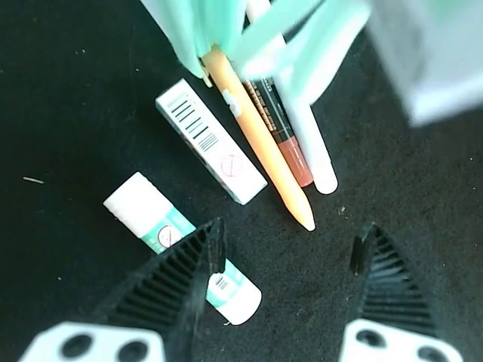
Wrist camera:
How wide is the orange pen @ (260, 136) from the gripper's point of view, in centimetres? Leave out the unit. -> 1.1
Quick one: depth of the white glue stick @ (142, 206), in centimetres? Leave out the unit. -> 15.6
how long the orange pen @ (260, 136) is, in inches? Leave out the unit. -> 4.2
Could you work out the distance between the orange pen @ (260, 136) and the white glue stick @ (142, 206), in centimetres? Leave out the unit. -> 6.6
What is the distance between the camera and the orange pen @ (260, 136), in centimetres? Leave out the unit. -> 17.1
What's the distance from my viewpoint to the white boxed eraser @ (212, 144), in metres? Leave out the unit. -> 0.161
